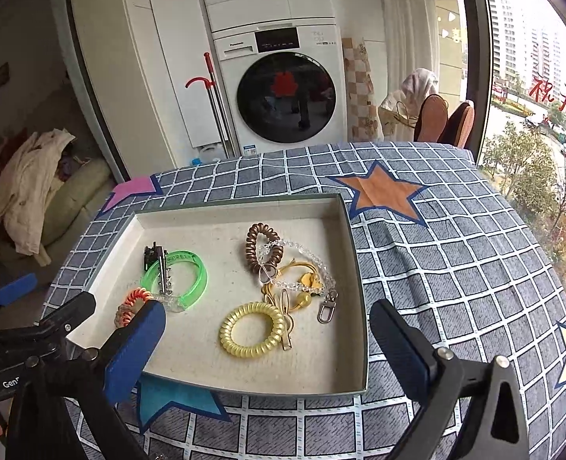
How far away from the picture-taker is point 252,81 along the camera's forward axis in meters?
1.007

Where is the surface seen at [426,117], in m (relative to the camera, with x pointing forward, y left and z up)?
(0.645, -0.484, 0.373)

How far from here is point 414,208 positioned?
29.0 cm

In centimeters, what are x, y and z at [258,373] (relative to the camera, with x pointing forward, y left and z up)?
(16.8, 1.8, -11.4)

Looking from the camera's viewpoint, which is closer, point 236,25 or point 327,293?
point 327,293

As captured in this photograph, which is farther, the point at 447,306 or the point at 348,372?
the point at 447,306

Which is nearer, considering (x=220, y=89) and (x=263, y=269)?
(x=263, y=269)

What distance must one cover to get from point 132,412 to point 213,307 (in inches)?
5.32

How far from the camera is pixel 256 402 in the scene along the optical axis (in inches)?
5.98

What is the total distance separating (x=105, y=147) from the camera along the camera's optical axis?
86.7 centimetres

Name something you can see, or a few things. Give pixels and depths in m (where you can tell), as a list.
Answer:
- clear bead bracelet (297, 255)
- desk (451, 259): 0.223 m

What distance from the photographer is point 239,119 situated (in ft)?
3.740

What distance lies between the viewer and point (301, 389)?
156 millimetres

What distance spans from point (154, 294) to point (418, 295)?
25.8cm

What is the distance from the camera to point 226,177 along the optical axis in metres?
0.398

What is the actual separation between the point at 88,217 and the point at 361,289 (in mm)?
1055

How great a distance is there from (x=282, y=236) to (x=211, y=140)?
3.776 feet

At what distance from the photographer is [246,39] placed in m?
0.858
